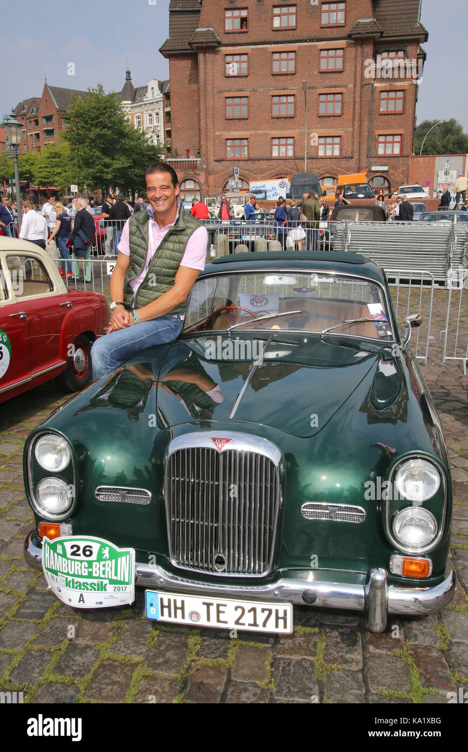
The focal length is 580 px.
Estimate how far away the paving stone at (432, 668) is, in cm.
259.2
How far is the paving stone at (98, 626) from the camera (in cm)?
291.0
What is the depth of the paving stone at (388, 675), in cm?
256.9
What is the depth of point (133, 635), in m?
2.82
